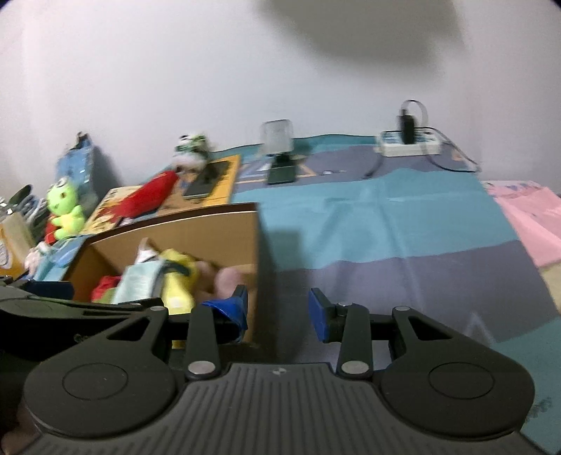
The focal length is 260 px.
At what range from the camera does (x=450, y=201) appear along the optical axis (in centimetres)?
41.4

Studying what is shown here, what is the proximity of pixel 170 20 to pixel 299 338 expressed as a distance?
737 mm

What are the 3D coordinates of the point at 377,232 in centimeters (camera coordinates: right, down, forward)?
(15.4, 0.5, 39.6)

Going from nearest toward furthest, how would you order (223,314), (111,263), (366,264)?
(223,314), (366,264), (111,263)

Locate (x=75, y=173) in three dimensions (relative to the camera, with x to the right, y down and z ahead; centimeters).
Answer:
(-64.9, -17.8, 62.3)

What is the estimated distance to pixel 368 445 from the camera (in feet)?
0.115

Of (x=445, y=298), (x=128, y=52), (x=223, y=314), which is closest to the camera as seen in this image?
(x=223, y=314)

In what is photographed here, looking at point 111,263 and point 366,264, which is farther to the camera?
point 111,263

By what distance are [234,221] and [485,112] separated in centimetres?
74.9

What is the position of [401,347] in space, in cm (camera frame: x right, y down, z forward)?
(3.8, 3.7, 7.0)

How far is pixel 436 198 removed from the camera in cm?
42.7

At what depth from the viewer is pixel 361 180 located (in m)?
0.502

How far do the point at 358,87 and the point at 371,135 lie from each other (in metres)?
0.138

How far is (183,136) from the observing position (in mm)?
672

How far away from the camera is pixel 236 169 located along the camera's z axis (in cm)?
64.6

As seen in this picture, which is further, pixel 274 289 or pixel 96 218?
pixel 96 218

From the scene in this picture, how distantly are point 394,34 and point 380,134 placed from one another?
0.893 feet

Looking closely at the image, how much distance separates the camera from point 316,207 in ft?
1.544

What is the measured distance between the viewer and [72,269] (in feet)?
1.012

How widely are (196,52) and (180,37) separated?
0.218 ft

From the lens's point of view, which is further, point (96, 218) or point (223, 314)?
point (96, 218)

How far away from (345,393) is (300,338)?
0.255 metres

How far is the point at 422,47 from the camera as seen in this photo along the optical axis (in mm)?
452
